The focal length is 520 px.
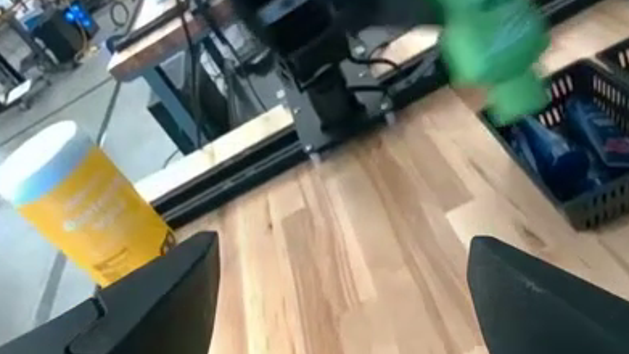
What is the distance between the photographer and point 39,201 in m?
0.519

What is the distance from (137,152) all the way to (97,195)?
9.210 ft

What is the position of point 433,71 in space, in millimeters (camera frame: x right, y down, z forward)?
(148, -132, 657)

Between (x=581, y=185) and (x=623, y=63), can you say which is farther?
(x=623, y=63)

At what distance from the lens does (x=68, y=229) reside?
1.782 feet

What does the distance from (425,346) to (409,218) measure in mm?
145

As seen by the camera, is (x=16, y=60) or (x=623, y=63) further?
(x=16, y=60)

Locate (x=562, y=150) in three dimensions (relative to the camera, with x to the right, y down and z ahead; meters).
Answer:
(0.196, -0.021, 0.417)

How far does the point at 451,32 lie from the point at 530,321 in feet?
0.500

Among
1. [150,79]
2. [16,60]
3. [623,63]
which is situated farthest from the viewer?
[16,60]

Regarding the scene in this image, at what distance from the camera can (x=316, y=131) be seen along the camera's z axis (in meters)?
0.688

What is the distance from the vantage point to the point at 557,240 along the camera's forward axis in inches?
16.80

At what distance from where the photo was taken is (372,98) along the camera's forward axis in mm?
676

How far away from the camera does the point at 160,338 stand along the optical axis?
0.074 meters

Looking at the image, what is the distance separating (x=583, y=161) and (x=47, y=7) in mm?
5847

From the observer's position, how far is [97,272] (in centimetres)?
58.8

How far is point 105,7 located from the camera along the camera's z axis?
5.424 meters

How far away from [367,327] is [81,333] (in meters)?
0.408

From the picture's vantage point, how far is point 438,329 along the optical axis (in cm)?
41.7

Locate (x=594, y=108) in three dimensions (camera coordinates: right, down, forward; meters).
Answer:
(0.252, -0.062, 0.475)

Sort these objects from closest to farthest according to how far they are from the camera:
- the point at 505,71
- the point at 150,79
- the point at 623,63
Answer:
the point at 505,71 < the point at 623,63 < the point at 150,79

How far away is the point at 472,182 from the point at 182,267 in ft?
1.538

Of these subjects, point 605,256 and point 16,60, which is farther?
point 16,60
